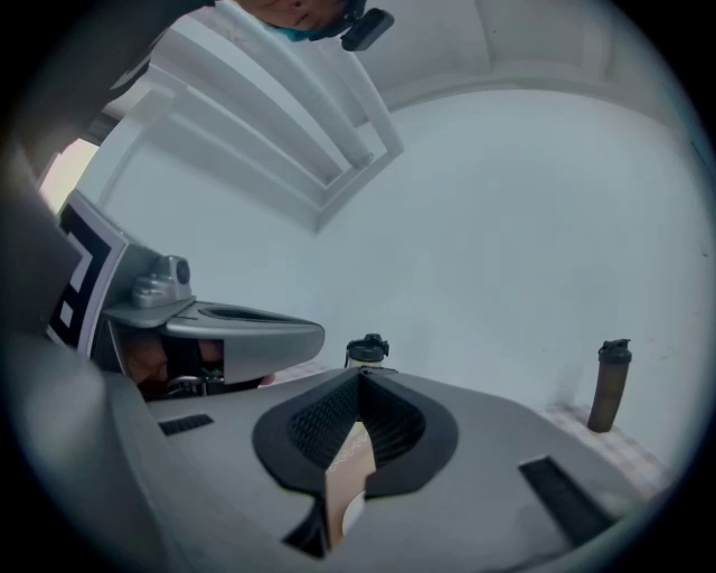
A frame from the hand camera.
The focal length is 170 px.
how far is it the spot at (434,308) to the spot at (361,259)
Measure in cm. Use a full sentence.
In the real scene, the spot at (434,308) and the spot at (361,259) are separated by 38 centimetres, point to point.
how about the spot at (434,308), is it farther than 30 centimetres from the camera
Yes.
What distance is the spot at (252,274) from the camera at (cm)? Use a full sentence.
The depth of the spot at (252,274) is 67 centimetres.
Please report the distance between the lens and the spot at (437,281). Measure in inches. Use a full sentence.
The distance from the camera to the spot at (437,281) is 23 inches.
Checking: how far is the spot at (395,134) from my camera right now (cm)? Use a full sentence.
Measured from the camera, the spot at (395,134) is 70 centimetres away.
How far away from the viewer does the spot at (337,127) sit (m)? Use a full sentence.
From the viewpoint of this photo, the spot at (337,127) is 0.67 metres away.
